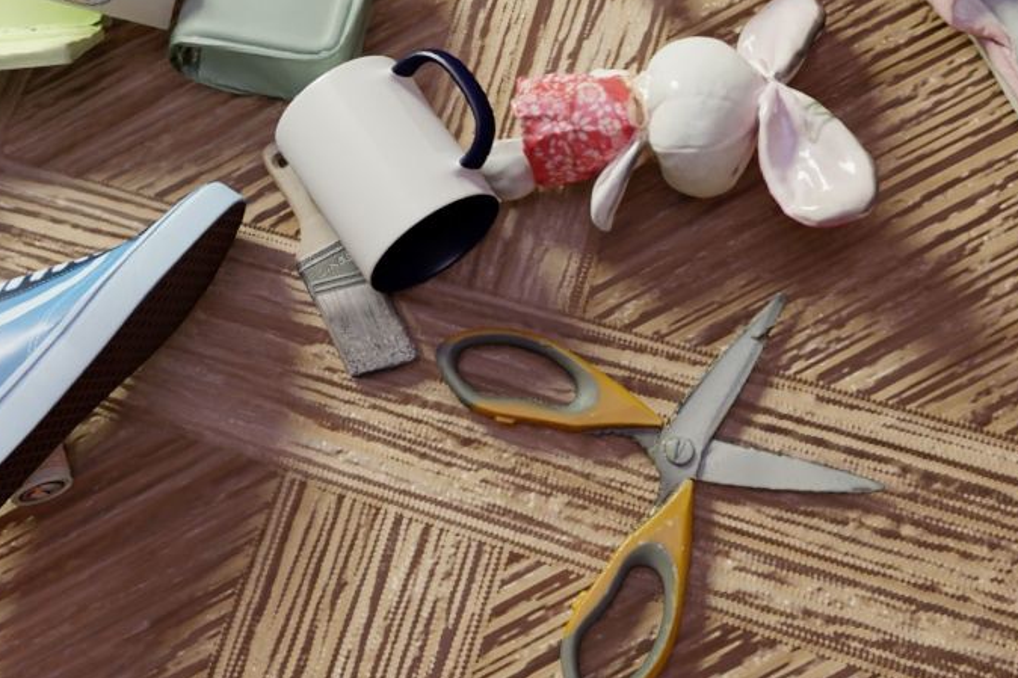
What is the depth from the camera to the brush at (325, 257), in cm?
74.5
